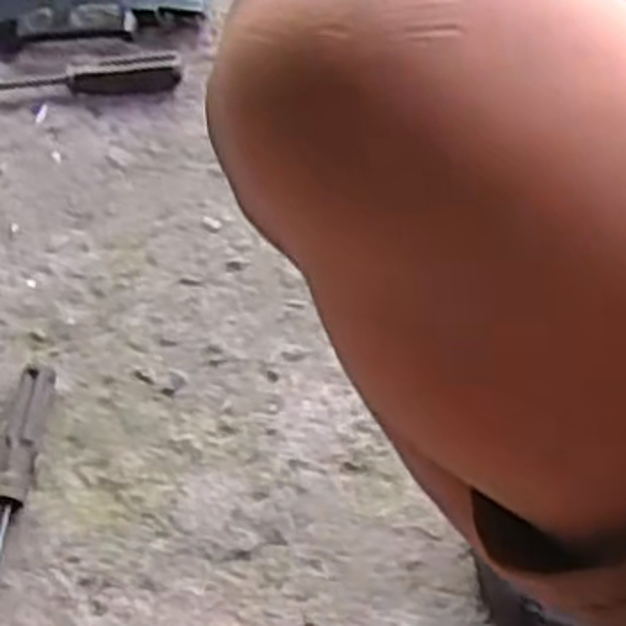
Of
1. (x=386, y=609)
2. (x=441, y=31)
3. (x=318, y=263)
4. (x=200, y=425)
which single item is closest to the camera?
(x=441, y=31)

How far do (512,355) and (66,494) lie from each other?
43.7 cm

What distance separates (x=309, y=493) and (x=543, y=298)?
397mm

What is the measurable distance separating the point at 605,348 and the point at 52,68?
0.641m

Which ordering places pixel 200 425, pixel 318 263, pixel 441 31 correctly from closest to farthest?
pixel 441 31, pixel 318 263, pixel 200 425

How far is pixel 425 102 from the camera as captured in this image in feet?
0.883

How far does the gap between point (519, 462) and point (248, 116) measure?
118 millimetres

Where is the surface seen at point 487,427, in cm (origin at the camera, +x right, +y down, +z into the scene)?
(4.8, 3.1, 30.6)

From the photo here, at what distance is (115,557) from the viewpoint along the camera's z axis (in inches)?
25.20

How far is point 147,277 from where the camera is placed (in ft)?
2.455

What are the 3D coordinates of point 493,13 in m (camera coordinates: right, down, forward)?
(0.043, -0.071, 0.275)

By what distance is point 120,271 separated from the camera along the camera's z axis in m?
0.751

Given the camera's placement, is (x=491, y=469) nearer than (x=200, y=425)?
Yes

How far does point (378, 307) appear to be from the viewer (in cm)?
29.5

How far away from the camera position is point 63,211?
2.563 ft

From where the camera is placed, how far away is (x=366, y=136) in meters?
0.273

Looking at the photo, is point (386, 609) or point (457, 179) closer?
point (457, 179)

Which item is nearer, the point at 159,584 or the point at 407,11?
the point at 407,11

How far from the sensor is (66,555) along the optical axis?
64.2cm

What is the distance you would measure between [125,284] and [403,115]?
0.499 metres

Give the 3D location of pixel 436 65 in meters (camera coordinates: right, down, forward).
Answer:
(0.029, -0.058, 0.269)

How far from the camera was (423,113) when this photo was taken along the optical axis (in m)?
0.269

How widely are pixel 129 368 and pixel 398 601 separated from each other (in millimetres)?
228
